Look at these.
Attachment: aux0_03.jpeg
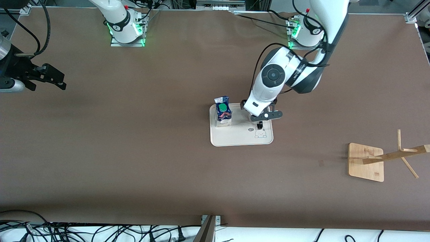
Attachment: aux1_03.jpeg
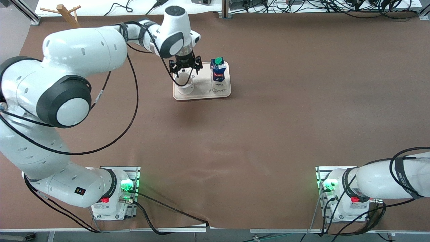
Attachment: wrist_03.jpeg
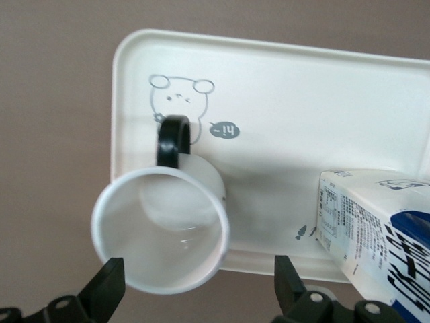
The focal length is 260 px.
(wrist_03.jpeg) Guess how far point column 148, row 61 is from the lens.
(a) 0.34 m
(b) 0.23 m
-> b
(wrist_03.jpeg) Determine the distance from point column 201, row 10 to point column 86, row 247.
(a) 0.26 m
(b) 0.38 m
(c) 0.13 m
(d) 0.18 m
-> a
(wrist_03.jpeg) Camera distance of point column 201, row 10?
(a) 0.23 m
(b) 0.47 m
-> a
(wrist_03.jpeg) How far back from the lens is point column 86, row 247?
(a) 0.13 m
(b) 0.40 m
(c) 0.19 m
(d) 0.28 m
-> d
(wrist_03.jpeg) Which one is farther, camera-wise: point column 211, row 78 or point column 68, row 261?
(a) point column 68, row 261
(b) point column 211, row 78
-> a
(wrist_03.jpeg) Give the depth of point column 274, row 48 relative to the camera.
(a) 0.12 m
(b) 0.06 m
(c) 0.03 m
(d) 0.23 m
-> d
